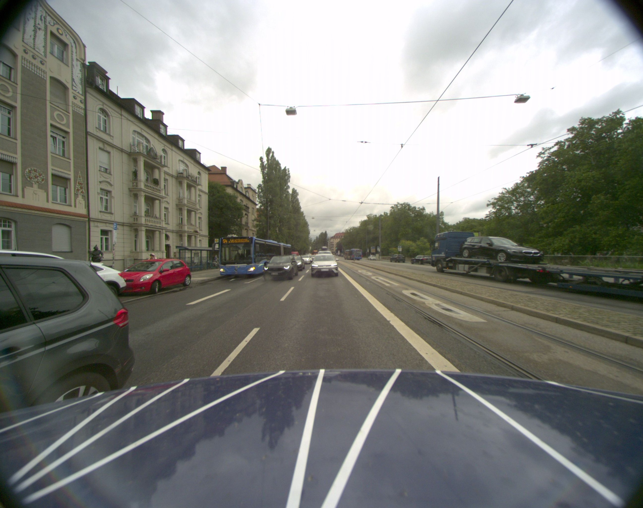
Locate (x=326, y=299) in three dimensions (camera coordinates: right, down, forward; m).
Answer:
(0.12, 1.56, 8.24)

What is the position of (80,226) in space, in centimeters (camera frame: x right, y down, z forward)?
(-2040, -252, 1903)

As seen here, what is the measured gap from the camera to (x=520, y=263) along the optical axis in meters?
10.7

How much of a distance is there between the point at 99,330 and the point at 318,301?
6.13 metres

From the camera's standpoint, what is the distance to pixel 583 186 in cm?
3384

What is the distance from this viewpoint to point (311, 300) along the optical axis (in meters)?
8.02

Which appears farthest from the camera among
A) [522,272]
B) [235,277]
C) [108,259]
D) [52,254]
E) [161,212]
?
[161,212]

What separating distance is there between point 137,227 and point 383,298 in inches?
1078

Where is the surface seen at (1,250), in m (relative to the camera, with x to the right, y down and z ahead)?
(-20.65, -0.41, 14.52)

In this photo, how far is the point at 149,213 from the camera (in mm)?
26750

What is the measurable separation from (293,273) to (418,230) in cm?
7048

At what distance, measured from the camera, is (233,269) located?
50.1ft

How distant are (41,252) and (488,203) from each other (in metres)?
68.5

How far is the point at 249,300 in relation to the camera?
8.39 metres

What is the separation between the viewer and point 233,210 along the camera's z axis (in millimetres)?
41302

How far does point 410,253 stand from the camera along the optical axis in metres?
48.1

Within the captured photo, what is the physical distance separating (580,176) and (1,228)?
2520 inches

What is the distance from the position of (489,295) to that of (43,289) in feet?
32.7

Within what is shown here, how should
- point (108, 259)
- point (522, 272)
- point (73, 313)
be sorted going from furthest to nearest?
1. point (108, 259)
2. point (522, 272)
3. point (73, 313)

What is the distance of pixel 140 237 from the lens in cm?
2389

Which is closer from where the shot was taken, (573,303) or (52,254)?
(573,303)

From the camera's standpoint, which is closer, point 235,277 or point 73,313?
point 73,313

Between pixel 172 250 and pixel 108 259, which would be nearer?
pixel 108 259
